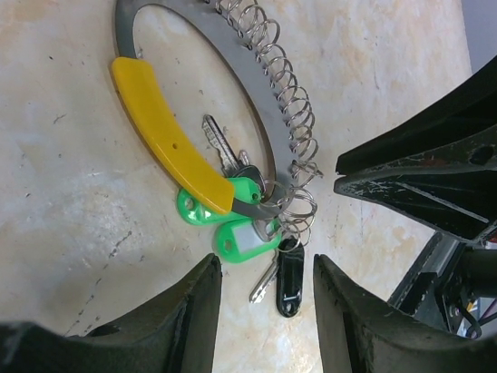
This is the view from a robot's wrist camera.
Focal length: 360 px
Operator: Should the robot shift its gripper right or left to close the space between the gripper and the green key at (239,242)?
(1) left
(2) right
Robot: (1)
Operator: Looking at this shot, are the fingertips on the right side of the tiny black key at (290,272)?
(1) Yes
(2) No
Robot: (2)
